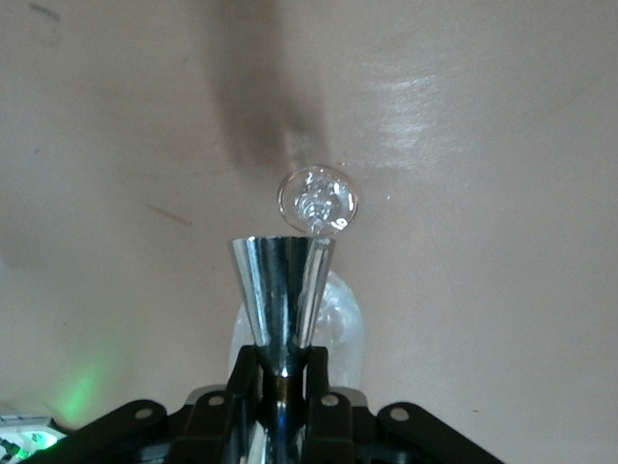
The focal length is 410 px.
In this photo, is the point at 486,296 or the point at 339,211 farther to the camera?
the point at 486,296

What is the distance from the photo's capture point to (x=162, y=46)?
0.284 metres

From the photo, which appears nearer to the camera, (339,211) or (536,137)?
(536,137)

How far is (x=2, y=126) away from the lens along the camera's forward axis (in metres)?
0.335

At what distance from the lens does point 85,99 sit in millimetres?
314

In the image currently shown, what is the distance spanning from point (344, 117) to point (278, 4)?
0.288ft

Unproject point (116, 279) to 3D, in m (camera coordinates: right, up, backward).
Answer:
(-0.209, -0.052, -0.439)

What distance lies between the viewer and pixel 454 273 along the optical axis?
0.388m

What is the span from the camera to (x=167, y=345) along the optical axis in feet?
1.656

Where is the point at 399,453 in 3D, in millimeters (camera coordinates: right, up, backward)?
(23, -57, -104)

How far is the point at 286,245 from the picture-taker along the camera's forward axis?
5.18 inches

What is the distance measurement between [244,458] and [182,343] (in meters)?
0.399

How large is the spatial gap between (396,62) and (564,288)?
0.900 feet

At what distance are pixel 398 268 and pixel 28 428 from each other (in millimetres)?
666

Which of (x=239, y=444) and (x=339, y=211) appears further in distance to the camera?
(x=339, y=211)

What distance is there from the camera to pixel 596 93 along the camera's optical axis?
27.7 cm

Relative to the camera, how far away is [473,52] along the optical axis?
0.879ft

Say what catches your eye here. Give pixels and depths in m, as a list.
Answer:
- steel jigger (280, 286): 0.134 m
